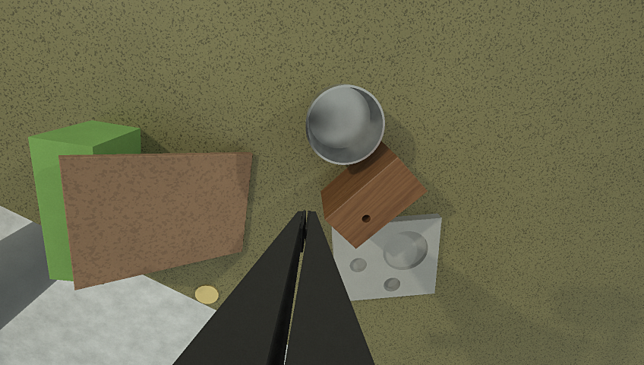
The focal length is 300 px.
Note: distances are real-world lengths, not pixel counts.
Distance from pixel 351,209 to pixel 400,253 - 97 mm
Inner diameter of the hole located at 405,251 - 40 mm
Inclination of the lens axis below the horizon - 69°
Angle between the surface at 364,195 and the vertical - 90°
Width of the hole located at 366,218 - 6 mm
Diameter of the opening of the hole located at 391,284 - 15 mm
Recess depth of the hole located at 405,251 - 4 mm
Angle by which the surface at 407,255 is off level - 0°
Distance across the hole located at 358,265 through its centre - 15 mm
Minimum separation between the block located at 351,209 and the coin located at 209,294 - 133 mm
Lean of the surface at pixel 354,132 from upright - 90°
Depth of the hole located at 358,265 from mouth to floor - 4 mm
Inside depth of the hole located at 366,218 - 8 mm
